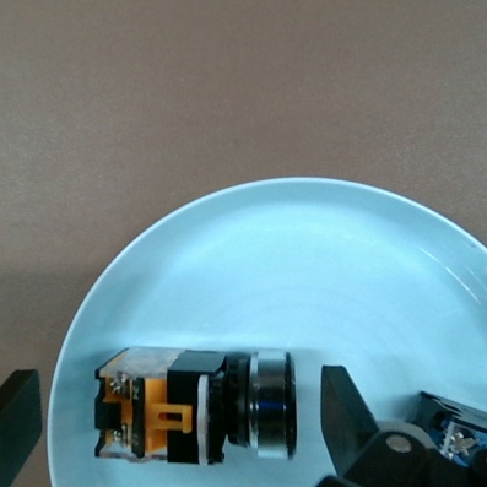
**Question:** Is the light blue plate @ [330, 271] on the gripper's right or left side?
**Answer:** For the light blue plate @ [330, 271], it's right.

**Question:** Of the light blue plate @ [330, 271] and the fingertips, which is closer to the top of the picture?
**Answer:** The light blue plate @ [330, 271] is nearer the top of the picture than the fingertips.

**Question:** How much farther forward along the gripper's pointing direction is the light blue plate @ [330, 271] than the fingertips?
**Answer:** It's 19 millimetres.

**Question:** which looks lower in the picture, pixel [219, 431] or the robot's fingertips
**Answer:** In the picture, pixel [219, 431] appears lower than the robot's fingertips.

